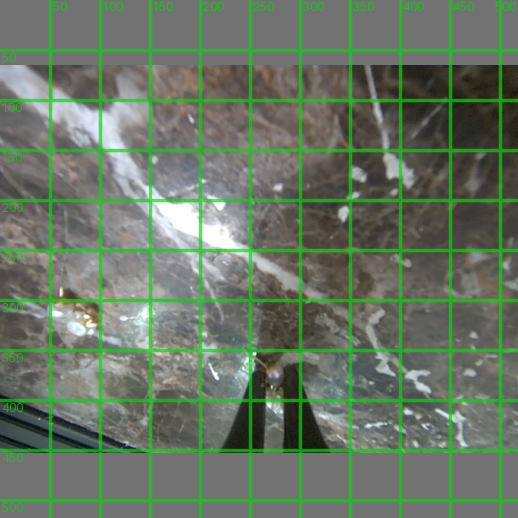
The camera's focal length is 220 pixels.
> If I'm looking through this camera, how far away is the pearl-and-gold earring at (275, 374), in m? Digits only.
0.095
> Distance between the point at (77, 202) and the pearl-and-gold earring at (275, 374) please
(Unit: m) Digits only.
0.095
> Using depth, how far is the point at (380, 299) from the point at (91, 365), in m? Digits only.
0.136
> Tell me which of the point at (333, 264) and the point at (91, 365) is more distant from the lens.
point at (91, 365)
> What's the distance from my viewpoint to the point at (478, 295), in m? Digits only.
0.066
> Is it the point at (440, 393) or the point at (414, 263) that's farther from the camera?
point at (440, 393)
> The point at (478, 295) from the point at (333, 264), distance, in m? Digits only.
0.049
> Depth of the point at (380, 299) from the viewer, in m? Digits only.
0.073
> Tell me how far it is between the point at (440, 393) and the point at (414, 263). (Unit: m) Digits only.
0.062
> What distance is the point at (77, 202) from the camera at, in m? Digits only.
0.077
